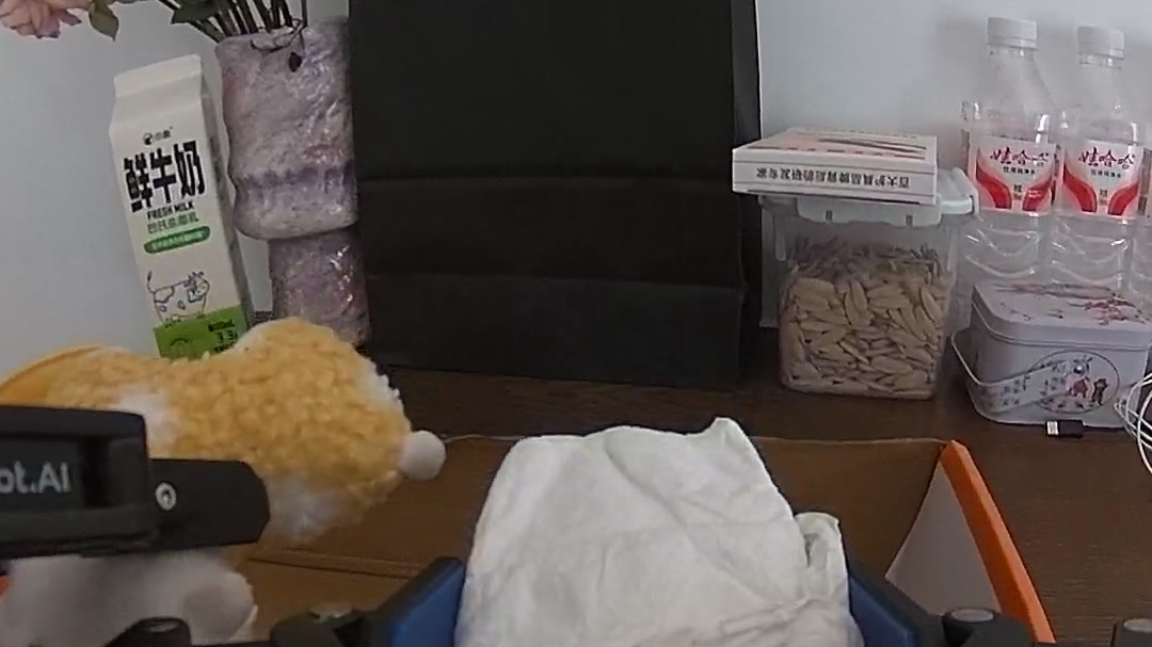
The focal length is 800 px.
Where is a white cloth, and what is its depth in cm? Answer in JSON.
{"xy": [658, 630], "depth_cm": 11.7}
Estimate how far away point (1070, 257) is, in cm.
45.4
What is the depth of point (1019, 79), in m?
0.435
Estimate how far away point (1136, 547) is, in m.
0.310
